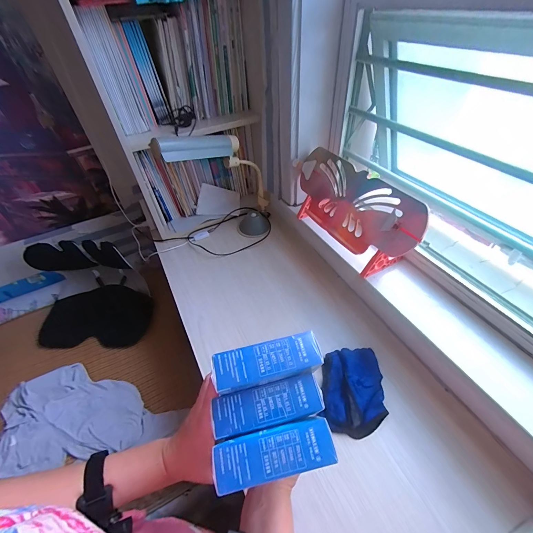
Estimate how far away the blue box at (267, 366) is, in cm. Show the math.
Edge pixels: (211, 376), (319, 348)
Actual span ≈ 11.8 cm
Span in pixels = sqrt((319 - 211)^2 + (376 - 348)^2) = 112 px
Focal length ≈ 270 px
Depth = focal length * actual span / span in pixels = 270 * 11.8 / 112 = 28.4 cm
